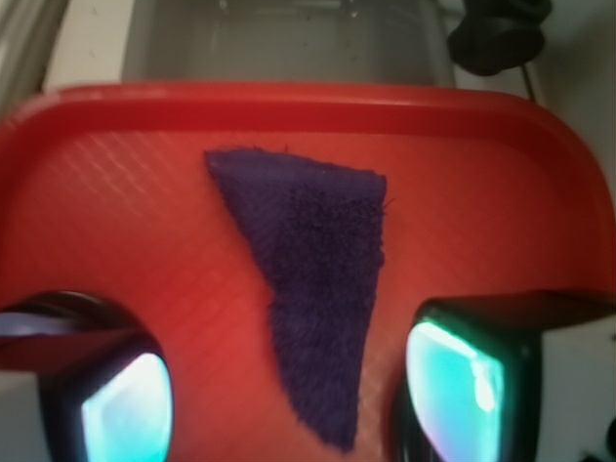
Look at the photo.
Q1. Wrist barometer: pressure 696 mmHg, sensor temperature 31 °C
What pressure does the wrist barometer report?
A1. 696 mmHg

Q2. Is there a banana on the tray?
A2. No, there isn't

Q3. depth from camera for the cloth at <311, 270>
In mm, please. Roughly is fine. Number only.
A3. 118

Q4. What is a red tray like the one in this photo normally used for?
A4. Carrying or holding things

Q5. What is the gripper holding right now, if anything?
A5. The gripper isn't holding anything.

